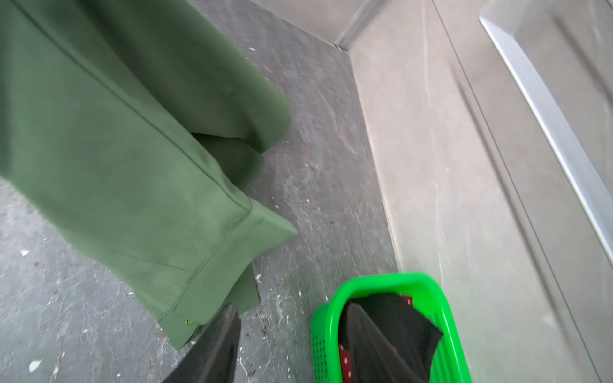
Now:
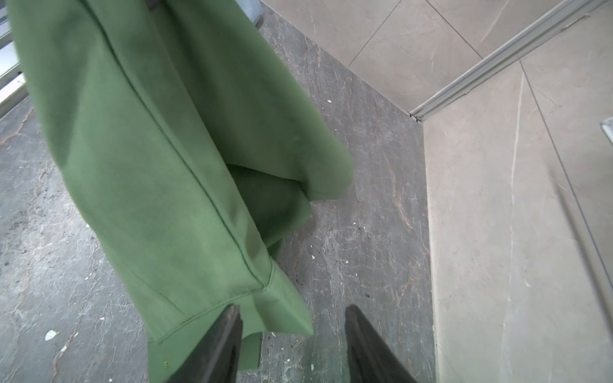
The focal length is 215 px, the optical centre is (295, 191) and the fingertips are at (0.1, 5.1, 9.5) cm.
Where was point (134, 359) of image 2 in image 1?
[135, 349]
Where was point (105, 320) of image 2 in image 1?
[89, 331]
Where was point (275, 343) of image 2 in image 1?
[264, 288]
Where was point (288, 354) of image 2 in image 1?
[277, 291]
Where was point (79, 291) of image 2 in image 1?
[47, 317]
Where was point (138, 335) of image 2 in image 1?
[130, 330]
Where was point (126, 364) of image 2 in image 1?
[129, 357]
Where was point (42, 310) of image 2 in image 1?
[12, 348]
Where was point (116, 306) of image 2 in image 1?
[96, 315]
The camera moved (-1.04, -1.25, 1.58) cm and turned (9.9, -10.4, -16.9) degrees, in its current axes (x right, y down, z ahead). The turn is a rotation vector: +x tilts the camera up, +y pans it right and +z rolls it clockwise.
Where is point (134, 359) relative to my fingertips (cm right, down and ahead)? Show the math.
In image 1: (135, 349)
Lens distortion: small
Without the rotation = (135, 349) rotated by (-9.9, 10.4, 16.9) degrees = (132, 336)
Shift in y = 336 - 359 = -23 px
Pixels from centre = 336 - 191 = 145 px
Depth = (focal length · move down - pixels from centre · move ahead) / shift = (215 · (-1.25) - 145 · 1.58) / (-23) = (-268.75 - 229.1) / (-23) = -497.85 / (-23) = 21.6 cm
Right of the camera ≈ -16.1 cm
Down from the camera ≈ 15.7 cm
From the fingertips = (right, down, depth) - fingertips = (-16.1, 15.7, 21.6) - (0.1, 5.1, 9.5) = (-16.2, 10.6, 12.1) cm
If I closed now, would that point be between the fingertips? no
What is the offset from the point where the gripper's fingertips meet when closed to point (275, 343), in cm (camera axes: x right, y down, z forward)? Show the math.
In image 1: (264, 288)
Lens distortion: small, but non-square pixels can throw off triangulation
Depth ≈ 28.2 cm
Right of the camera ≈ -2.6 cm
Down from the camera ≈ 18.6 cm
From the fingertips = (right, down, depth) - fingertips = (-2.6, 18.6, 28.2) - (0.1, 5.1, 9.5) = (-2.7, 13.5, 18.7) cm
If I closed now, would that point be between the fingertips? no
